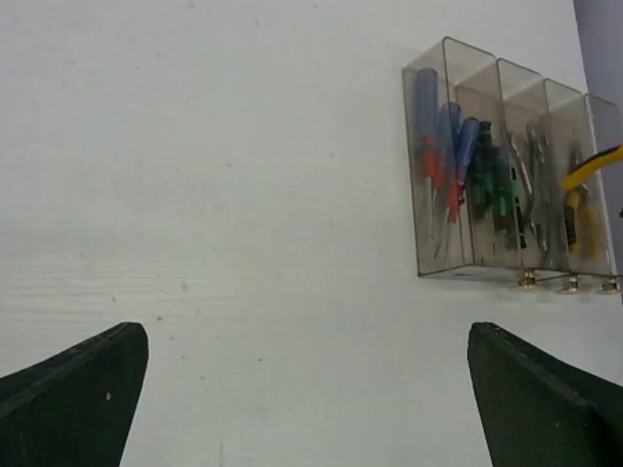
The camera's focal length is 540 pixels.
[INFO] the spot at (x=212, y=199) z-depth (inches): 16.3
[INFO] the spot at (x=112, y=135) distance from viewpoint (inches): 15.2
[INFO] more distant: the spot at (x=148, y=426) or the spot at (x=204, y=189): spot at (x=204, y=189)
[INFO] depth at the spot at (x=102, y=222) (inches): 14.4
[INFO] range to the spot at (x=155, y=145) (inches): 15.7
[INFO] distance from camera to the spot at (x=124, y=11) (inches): 16.3
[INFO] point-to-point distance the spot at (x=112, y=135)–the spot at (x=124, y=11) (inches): 3.9
